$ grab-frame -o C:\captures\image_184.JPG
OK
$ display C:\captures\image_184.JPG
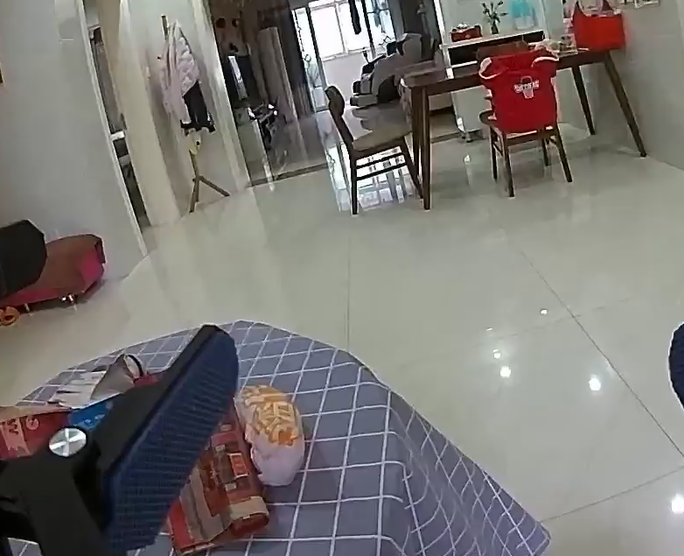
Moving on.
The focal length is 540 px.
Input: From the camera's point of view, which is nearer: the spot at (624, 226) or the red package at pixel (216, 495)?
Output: the red package at pixel (216, 495)
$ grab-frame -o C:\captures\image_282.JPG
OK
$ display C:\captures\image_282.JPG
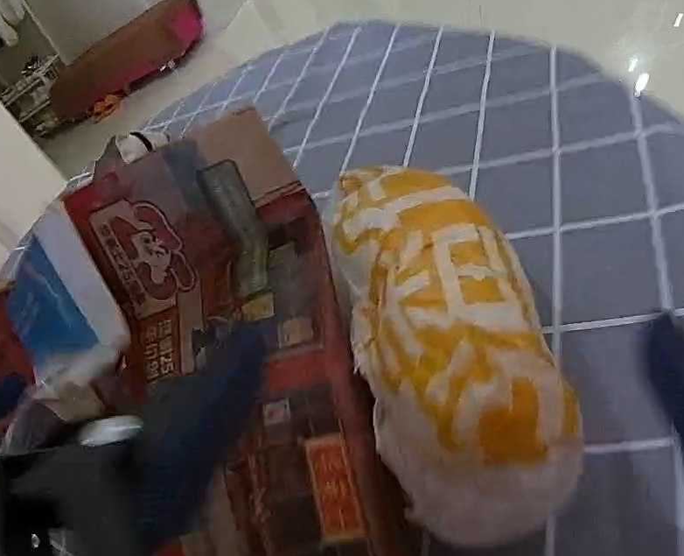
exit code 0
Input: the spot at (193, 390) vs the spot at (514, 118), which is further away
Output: the spot at (514, 118)
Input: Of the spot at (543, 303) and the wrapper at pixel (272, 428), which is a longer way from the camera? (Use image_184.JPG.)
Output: the spot at (543, 303)
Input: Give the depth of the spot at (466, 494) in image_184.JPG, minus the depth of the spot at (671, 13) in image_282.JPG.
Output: -58.8 centimetres
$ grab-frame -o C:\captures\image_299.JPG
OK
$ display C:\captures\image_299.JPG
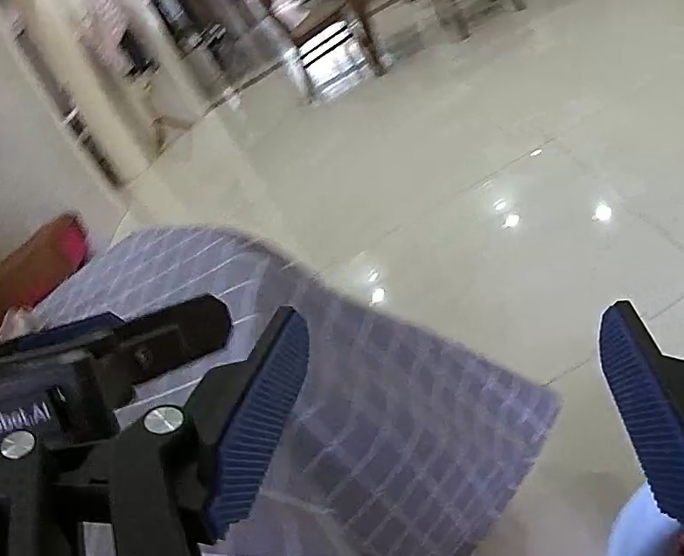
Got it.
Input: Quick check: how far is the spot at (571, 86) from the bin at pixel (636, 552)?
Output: 162.4 centimetres
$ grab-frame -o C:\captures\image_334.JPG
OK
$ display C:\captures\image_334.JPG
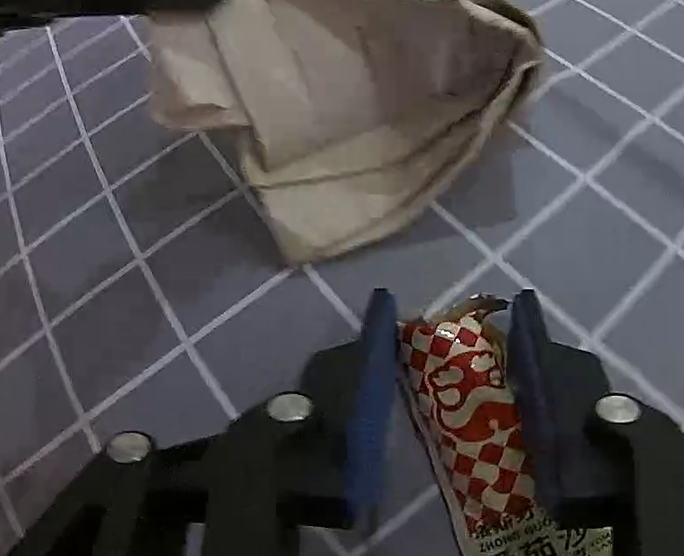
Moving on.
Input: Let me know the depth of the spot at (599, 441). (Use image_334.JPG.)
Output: 7.8 centimetres
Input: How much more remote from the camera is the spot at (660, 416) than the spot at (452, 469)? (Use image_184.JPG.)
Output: 60.3 centimetres
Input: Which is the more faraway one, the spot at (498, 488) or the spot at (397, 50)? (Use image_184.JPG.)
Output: the spot at (397, 50)
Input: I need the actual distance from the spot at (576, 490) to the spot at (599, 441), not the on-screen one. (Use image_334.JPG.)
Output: 1.1 centimetres
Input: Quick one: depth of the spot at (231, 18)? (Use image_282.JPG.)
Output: 311.5 centimetres
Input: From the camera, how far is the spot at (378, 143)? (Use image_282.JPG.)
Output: 22.9 centimetres
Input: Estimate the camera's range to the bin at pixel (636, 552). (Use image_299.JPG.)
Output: 52.9 centimetres
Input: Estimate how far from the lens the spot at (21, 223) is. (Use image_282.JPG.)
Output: 206.2 centimetres
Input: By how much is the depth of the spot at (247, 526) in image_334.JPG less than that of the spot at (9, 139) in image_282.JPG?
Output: 192.1 centimetres
